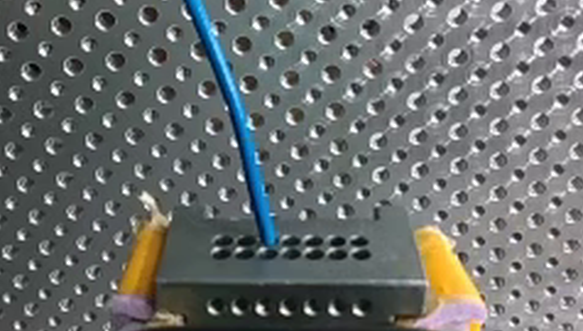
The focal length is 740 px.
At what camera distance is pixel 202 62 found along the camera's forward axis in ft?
1.13

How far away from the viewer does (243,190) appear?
38.2 centimetres

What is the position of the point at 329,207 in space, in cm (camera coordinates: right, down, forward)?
(2.0, 2.2, 39.0)

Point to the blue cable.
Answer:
(206, 45)

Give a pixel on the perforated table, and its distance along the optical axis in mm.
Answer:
(554, 69), 355 mm

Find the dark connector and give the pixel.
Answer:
[292, 268]

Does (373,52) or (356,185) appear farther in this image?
(356,185)

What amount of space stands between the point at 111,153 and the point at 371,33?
141 millimetres

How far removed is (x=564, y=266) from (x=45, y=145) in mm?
286

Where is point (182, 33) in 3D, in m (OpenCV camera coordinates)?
(-0.050, -0.061, 0.339)

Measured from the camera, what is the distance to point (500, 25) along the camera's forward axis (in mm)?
342

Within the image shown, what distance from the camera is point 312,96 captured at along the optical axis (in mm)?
361

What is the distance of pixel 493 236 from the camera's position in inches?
15.87

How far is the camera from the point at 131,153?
36.8 cm

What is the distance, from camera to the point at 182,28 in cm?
33.6

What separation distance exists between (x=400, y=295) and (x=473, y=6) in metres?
0.23

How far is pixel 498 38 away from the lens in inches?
13.59

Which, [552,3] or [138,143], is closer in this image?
[552,3]

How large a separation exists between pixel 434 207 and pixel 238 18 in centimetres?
14.6
